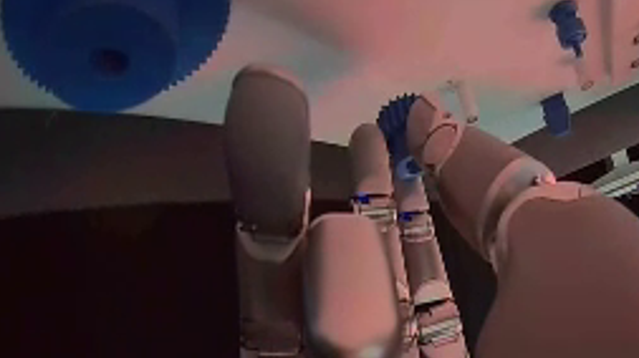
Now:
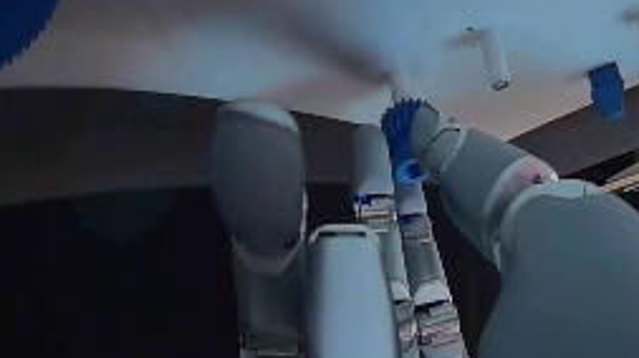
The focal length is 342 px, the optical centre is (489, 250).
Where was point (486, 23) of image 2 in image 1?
[460, 76]
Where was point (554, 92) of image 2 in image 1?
[514, 119]
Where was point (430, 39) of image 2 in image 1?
[422, 90]
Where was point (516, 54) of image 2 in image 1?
[482, 94]
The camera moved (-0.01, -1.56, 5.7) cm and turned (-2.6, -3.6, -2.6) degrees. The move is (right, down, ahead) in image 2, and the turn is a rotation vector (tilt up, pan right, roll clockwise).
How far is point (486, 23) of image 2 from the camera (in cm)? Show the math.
Same point in image 1: (460, 76)
Lens distortion: too large to triangulate
Depth by eye ~ 12.2 cm
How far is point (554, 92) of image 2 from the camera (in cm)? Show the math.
Same point in image 1: (514, 119)
Lens distortion: too large to triangulate
Depth by eye ~ 21.0 cm
